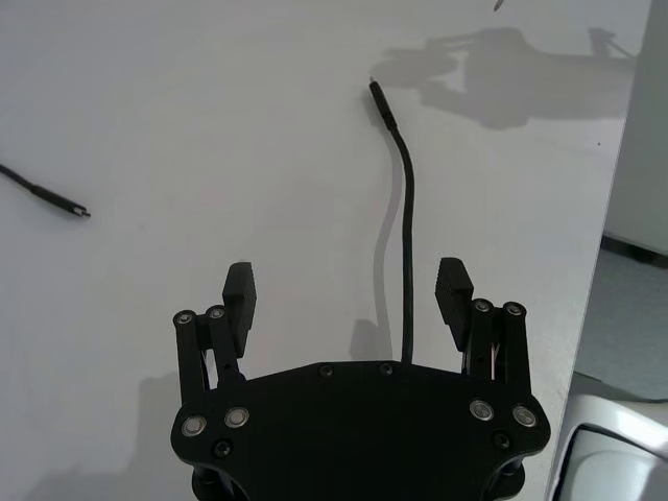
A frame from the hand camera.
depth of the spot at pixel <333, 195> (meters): 0.25
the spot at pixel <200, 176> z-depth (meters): 0.25
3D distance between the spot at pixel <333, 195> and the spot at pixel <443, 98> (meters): 0.11
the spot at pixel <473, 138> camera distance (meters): 0.27
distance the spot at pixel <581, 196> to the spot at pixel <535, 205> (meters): 0.03
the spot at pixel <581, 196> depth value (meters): 0.25
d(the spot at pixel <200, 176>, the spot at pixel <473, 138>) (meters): 0.18
